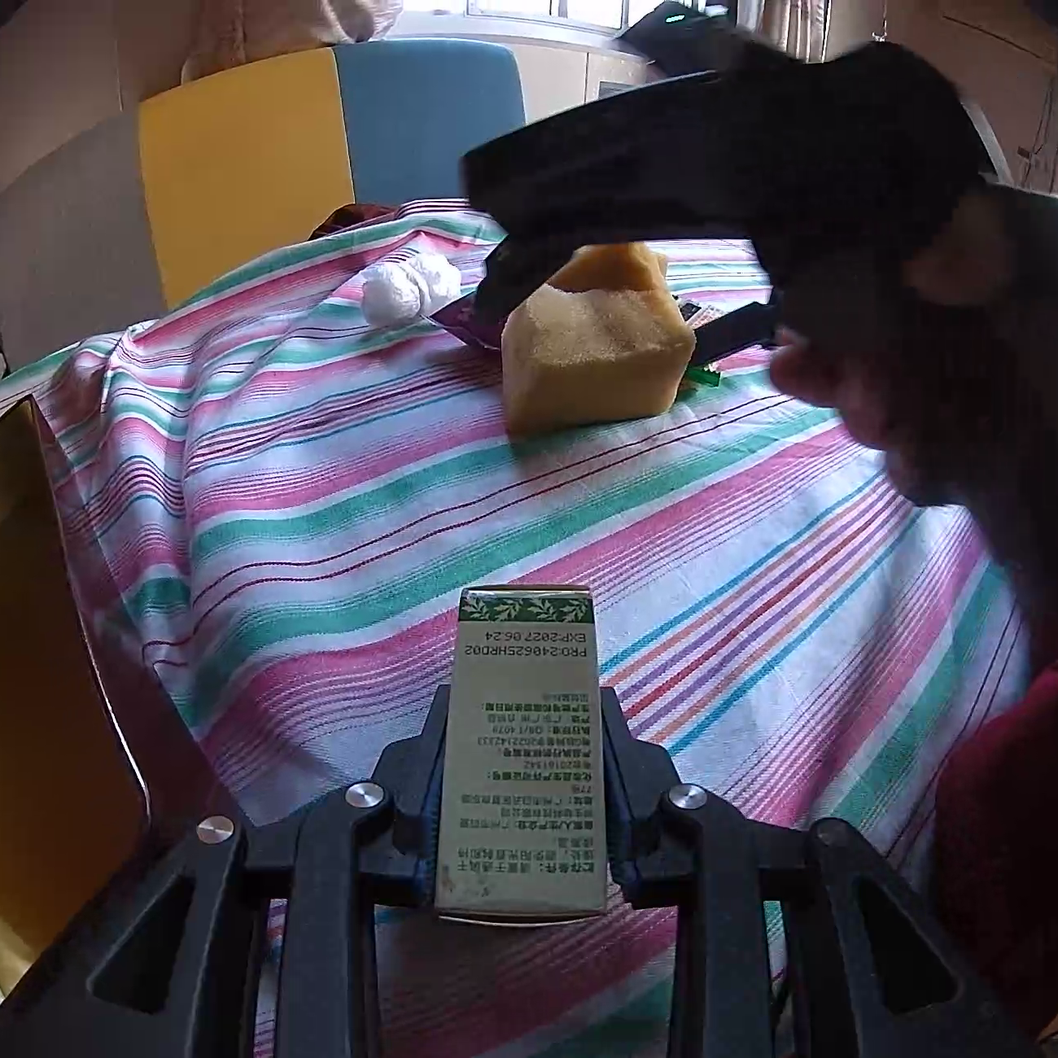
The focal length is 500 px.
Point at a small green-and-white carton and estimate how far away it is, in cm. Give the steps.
Pixel: (522, 732)
Edge pixels: (444, 751), (603, 756)
Span in pixels = sqrt((603 - 444)^2 + (756 - 751)^2) = 159 px
Actual span ≈ 2.9 cm
Distance = focal length * actual span / span in pixels = 500 * 2.9 / 159 = 9.1 cm
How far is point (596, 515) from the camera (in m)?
0.176
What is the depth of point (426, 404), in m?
0.219
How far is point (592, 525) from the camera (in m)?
0.173
